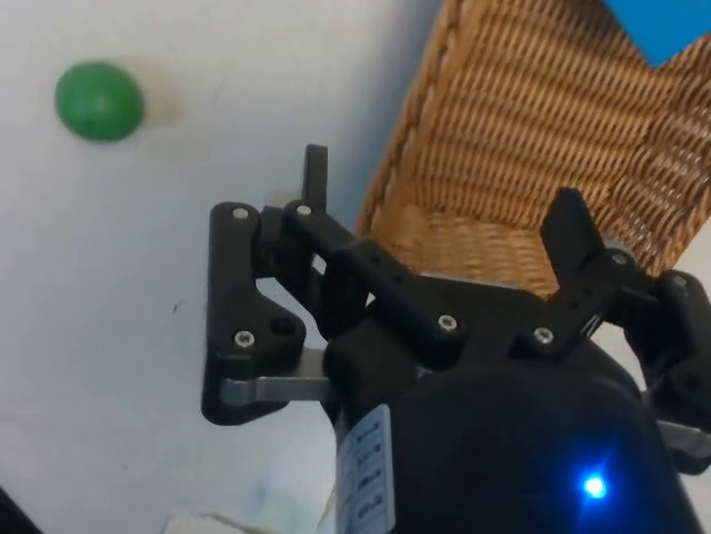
<question>Depth reading at the ball near (100, 100) (inches)? Tell me briefly.</question>
<answer>13.6 inches or so.</answer>
<question>What's the straight distance from the point near (666, 28) over to the ball near (100, 100) (inches)? Tell me briefly.</question>
<answer>Estimated: 10.7 inches.</answer>
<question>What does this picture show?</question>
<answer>A black robotic gripper is held over a white surface, near a wicker basket and a round green object.</answer>
<question>Can you tell me whether pixel (467, 187) or pixel (81, 100) is closer to the camera? Answer in a sentence.</question>
<answer>Pixel (81, 100) is nearer the lens.</answer>
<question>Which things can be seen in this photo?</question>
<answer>A black gripper, a wicker basket, a round green object and something flat and blue.</answer>
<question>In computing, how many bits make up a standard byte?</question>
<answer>Eight bits</answer>
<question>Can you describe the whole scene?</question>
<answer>A black two-fingered gripper with a glowing blue light reaches over a white surface. A brown wicker basket with something blue in it sits at the upper right, and a round green object lies at the upper left.</answer>
